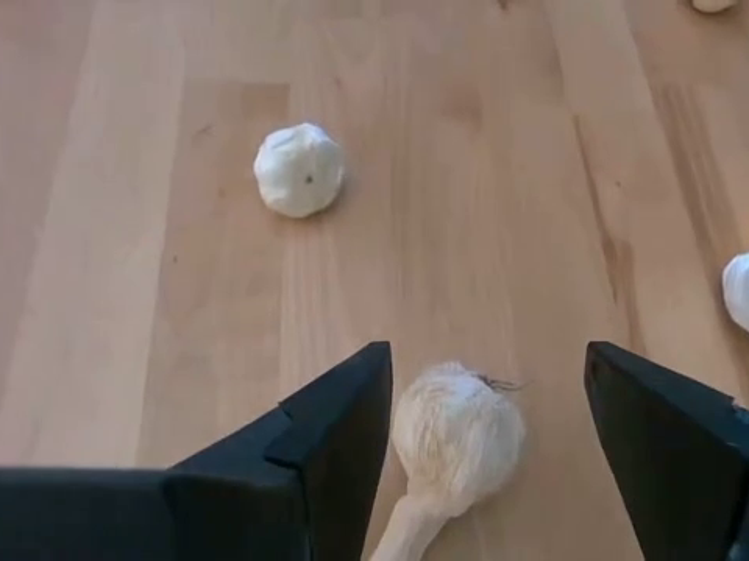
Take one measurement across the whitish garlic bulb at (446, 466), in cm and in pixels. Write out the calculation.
Actual span: about 3.5 cm
Edges: (398, 458), (510, 478)
Span in pixels = sqrt((510 - 398)^2 + (478 - 458)^2) = 114 px
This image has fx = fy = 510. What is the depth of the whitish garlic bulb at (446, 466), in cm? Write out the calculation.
Distance = focal length * actual span / span in pixels = 510 * 3.5 / 114 = 15.7 cm
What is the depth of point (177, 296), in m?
0.19
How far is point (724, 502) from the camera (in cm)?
6.5
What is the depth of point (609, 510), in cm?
18.4
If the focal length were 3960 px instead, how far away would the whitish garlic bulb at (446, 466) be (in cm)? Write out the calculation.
Distance = focal length * actual span / span in pixels = 3960 * 3.5 / 114 = 121.6 cm
